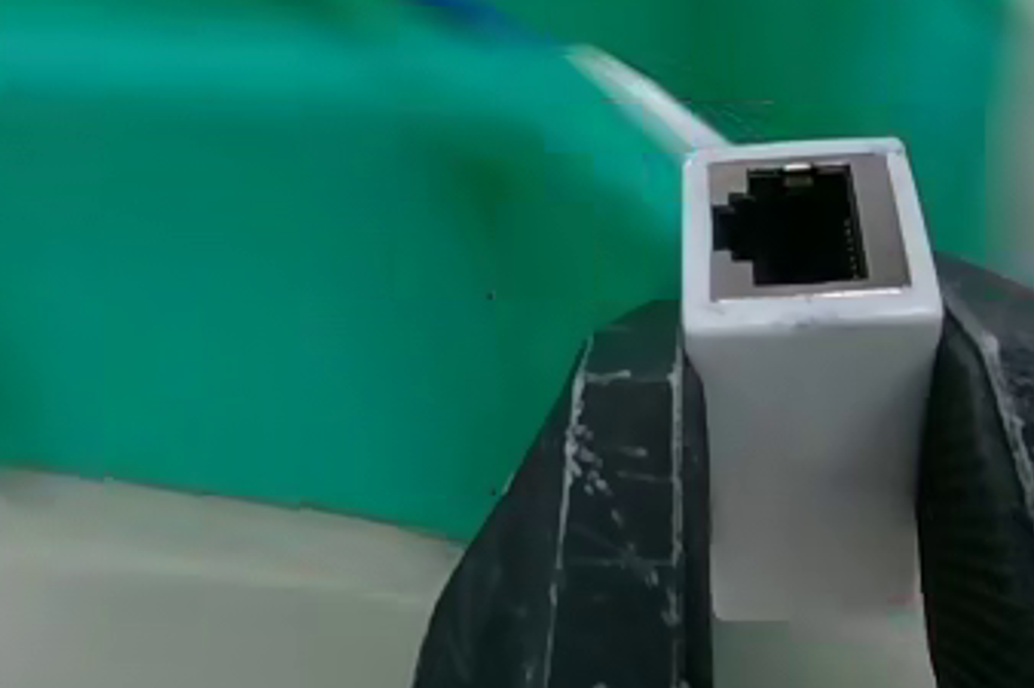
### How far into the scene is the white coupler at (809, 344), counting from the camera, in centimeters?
It's 7.9 cm away.

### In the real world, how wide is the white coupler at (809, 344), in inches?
Roughly 0.6 in.

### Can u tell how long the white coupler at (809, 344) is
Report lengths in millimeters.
I'd guess 36 mm.

